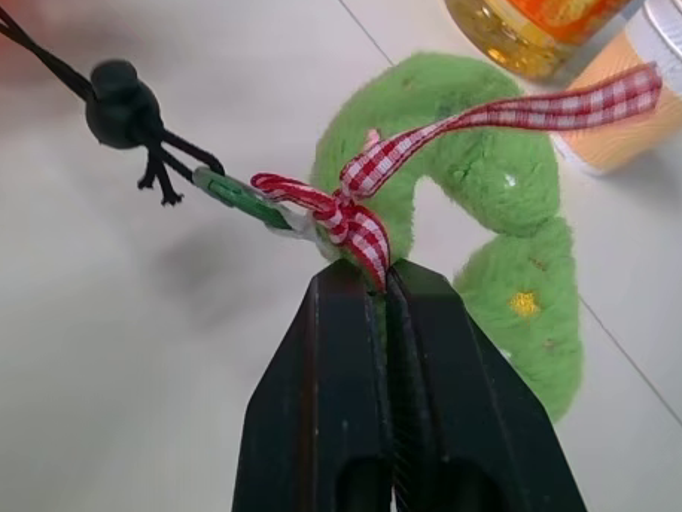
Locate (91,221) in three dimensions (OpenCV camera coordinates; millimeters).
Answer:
(-77, -11, 176)

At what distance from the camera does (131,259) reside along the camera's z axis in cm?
17.7

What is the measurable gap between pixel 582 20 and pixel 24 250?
1.125 feet

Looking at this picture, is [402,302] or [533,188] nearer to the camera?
[402,302]

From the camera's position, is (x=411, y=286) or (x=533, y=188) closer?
(x=411, y=286)

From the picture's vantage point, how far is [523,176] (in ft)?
0.370

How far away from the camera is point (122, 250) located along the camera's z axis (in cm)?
17.7

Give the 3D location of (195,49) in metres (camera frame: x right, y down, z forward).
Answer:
(-0.061, -0.087, 0.241)

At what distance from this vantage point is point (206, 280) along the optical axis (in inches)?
7.37

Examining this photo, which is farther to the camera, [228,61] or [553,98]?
[228,61]

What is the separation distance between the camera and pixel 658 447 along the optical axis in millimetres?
268

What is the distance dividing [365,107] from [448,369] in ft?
0.188

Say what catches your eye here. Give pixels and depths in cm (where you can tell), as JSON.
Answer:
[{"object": "red-white checked ribbon", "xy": [495, 122], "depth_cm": 9.9}, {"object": "green leaf tag", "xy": [238, 197]}, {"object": "thin dark drawstring", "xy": [43, 55]}]

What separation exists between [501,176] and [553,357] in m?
0.035

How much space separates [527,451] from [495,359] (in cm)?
1.3

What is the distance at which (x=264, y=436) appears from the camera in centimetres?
6.3

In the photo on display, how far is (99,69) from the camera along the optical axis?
0.127 meters

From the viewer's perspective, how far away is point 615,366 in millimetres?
283
